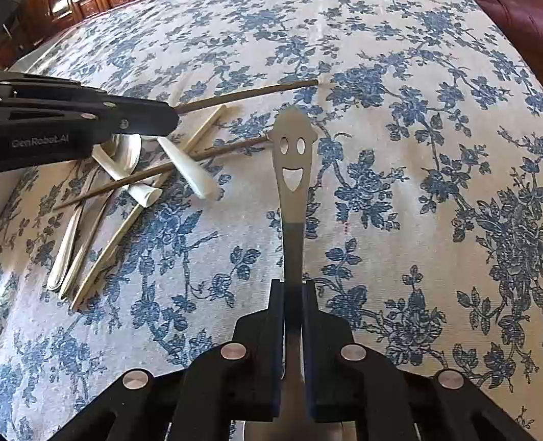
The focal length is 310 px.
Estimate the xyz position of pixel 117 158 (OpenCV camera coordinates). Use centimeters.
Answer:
(-13.3, -5.2, 24.4)

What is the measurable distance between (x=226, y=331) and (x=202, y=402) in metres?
0.092

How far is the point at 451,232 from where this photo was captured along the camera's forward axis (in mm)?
157

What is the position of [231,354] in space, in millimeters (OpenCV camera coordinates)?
(-11, 36, 79)

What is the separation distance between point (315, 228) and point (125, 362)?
134mm

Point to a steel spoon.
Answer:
[291,195]

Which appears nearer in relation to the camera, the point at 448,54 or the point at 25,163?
the point at 25,163

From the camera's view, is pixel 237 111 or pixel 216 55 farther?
pixel 216 55

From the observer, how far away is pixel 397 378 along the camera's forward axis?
67 mm

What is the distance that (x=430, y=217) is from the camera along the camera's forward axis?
16.4 cm

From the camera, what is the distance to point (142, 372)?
0.237 ft

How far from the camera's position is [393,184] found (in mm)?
181

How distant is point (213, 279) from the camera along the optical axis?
0.559 ft

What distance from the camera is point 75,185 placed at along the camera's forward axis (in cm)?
24.3

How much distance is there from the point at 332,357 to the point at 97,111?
0.446 ft

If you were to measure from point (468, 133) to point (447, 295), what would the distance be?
128 millimetres

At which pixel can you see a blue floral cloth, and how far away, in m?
(421, 124), 0.205 m

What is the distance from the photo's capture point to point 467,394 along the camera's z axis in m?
0.057

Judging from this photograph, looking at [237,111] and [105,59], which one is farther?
[105,59]
